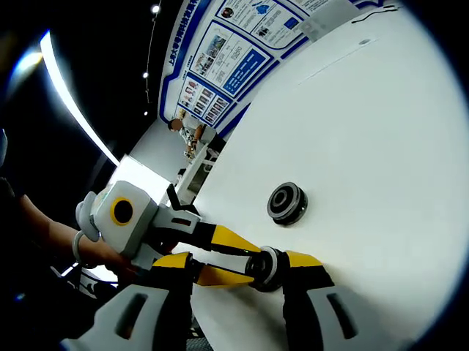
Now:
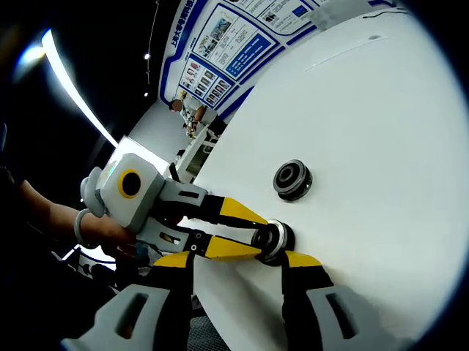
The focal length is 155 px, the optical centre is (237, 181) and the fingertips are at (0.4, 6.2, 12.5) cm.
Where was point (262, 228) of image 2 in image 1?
[255, 256]
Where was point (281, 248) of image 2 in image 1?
[274, 275]
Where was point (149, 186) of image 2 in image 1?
[141, 213]
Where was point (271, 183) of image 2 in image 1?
[265, 208]
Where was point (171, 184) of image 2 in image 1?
[164, 211]
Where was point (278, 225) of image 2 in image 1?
[271, 252]
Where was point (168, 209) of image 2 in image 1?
[161, 235]
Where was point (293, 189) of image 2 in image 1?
[287, 213]
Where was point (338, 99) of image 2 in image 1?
[332, 111]
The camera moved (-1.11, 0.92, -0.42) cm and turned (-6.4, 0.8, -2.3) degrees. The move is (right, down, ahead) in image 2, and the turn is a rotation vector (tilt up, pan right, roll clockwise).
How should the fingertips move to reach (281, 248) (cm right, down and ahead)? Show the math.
Same point in image 1: (274, 275)
Lens distortion: too large to triangulate
Depth by eye ≈ 11.7 cm
Right of the camera ≈ 3.6 cm
Down from the camera ≈ 5.6 cm
Offset = (right, down, depth) - fingertips = (3.6, 5.6, 11.7) - (0.4, 6.2, 12.5) = (3.2, -0.6, -0.8) cm
Is that point where the fingertips would close? maybe
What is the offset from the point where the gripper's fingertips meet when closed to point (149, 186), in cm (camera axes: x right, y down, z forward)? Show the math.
Same point in image 1: (141, 213)
Lens distortion: too large to triangulate
Depth by eye ≈ 13.4 cm
Right of the camera ≈ -8.6 cm
Down from the camera ≈ 0.5 cm
Offset = (right, down, depth) - fingertips = (-8.6, 0.5, 13.4) - (0.4, 6.2, 12.5) = (-9.0, -5.7, 0.9) cm
Is that point where the fingertips would close? no
